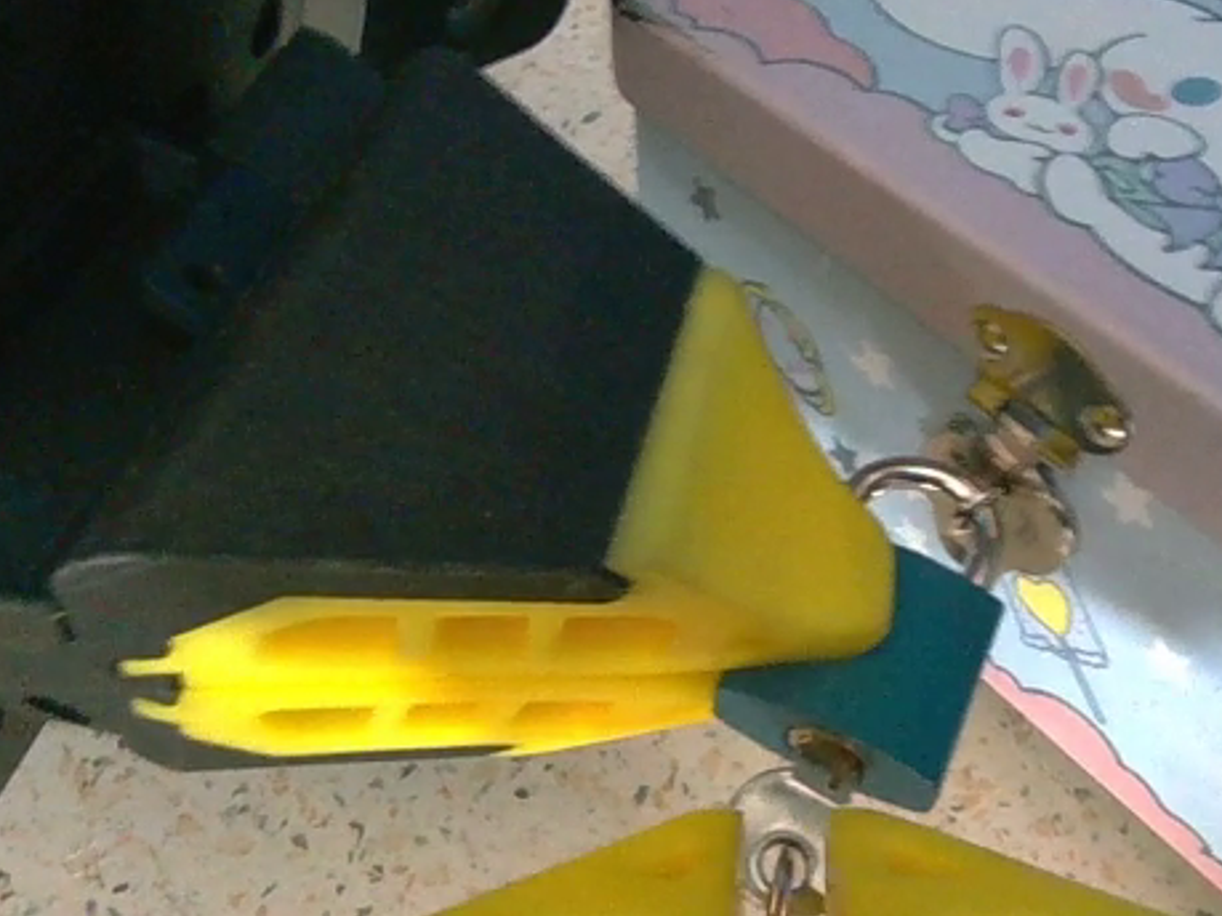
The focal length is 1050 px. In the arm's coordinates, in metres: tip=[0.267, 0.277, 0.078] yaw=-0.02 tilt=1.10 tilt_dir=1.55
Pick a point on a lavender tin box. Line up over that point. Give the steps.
Lavender tin box: pixel (1194, 171)
Going straight down, the gripper lands at: (786, 910)
Gap right in the image ≈ 0.050 m
Gap up in the image ≈ 0.075 m
Image right, in the arm's axes = (cos(yaw), sin(yaw)) = (cos(-0.02), sin(-0.02)) = (1.000, -0.020)
Image up, in the arm's axes = (-sin(yaw), cos(yaw)) = (0.020, 1.000)
Move = gap right × image right + gap up × image up = 0.050 × (1.000, -0.020) + 0.075 × (0.020, 1.000) = (0.052, 0.074) m
New position = tip + move = (0.267, 0.277) + (0.052, 0.074) = (0.319, 0.351) m
Length of the move = √(0.052² + 0.074²) = 0.090 m
Lined up before the move (within 0.02 m)? 0.090 ≥ 0.02, so no
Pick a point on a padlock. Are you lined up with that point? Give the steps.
Padlock: pixel (887, 672)
Going straight down, the gripper lands at: (786, 910)
Gap right in the image ≈ 0.010 m
Gap up in the image ≈ 0.018 m
Image right, in the arm's axes = (cos(yaw), sin(yaw)) = (cos(-0.02), sin(-0.02)) = (1.000, -0.020)
Image up, in the arm's axes = (-sin(yaw), cos(yaw)) = (0.020, 1.000)
Move = gap right × image right + gap up × image up = 0.010 × (1.000, -0.020) + 0.018 × (0.020, 1.000) = (0.010, 0.018) m
New position = tip + move = (0.267, 0.277) + (0.010, 0.018) = (0.277, 0.295) m
Length of the move = √(0.010² + 0.018²) = 0.021 m
Lined up (within 0.02 m)? 0.021 ≥ 0.02, so no
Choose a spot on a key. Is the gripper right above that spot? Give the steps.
Key: pixel (781, 869)
Going straight down, the gripper lands at: (786, 910)
Gap right in the image ≈ -0.001 m
Gap up in the image ≈ 0.004 m
Image right, in the arm's axes = (cos(yaw), sin(yaw)) = (cos(-0.02), sin(-0.02)) = (1.000, -0.020)
Image up, in the arm's axes = (-sin(yaw), cos(yaw)) = (0.020, 1.000)
Move = gap right × image right + gap up × image up = -0.001 × (1.000, -0.020) + 0.004 × (0.020, 1.000) = (-0.001, 0.004) m
New position = tip + move = (0.267, 0.277) + (-0.001, 0.004) = (0.266, 0.281) m
Length of the move = √((-0.001)² + 0.004²) = 0.004 m
Lined up (within 0.02 m)? 0.004 < 0.02, so yes
